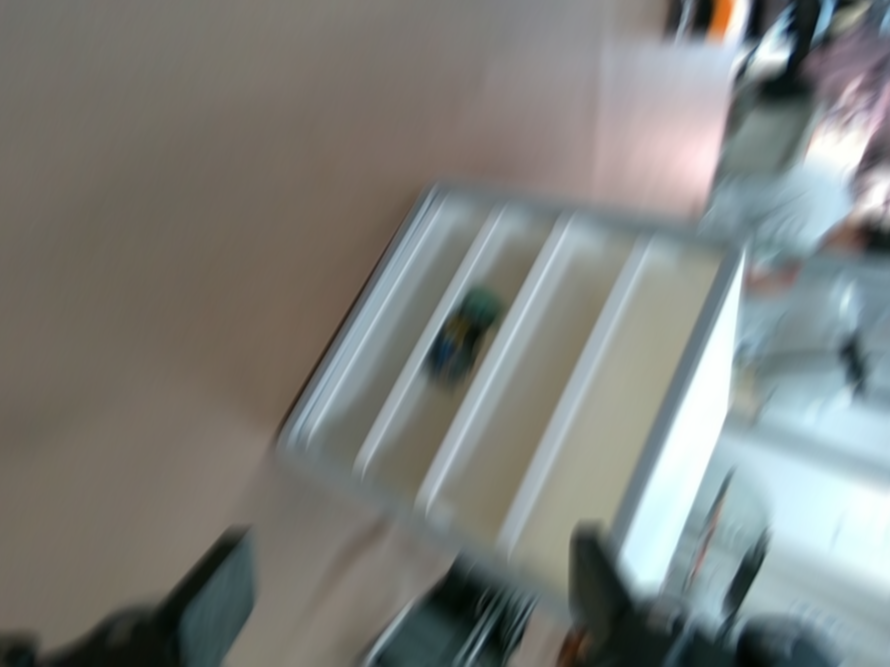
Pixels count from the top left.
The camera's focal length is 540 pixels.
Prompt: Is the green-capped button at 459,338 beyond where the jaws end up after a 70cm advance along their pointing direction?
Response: Nope

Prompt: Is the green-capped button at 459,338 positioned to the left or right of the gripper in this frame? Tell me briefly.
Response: right

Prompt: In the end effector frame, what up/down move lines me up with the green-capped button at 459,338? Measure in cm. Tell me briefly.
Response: Should be 3.8cm up.

